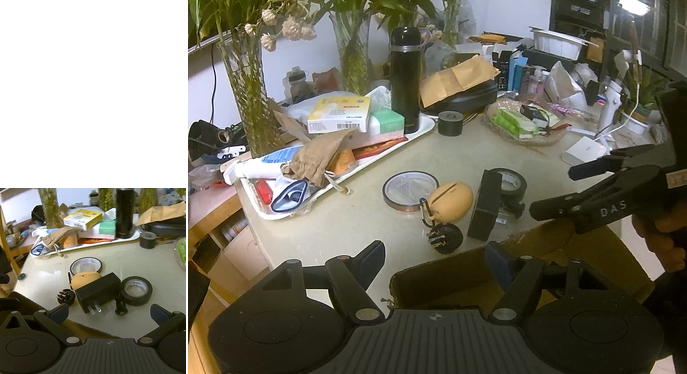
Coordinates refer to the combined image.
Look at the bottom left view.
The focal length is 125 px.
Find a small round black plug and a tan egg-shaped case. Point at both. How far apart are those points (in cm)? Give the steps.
Small round black plug: pixel (66, 296), depth ~ 25.4 cm
Tan egg-shaped case: pixel (85, 278), depth ~ 25.6 cm
Gap across the image ~ 5.7 cm
Depth gap = 25.6 - 25.4 = 0.2 cm
Straight-line distance = sqrt(gap across the image**2 + depth gap**2) = sqrt(5.7**2 + 0.2**2) = 5.7 cm
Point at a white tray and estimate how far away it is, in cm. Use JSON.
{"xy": [128, 238], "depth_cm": 46.0}
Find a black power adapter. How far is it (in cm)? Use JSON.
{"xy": [97, 290], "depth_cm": 21.9}
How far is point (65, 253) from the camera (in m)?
0.412
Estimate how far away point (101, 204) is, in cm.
49.3
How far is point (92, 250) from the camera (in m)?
0.416
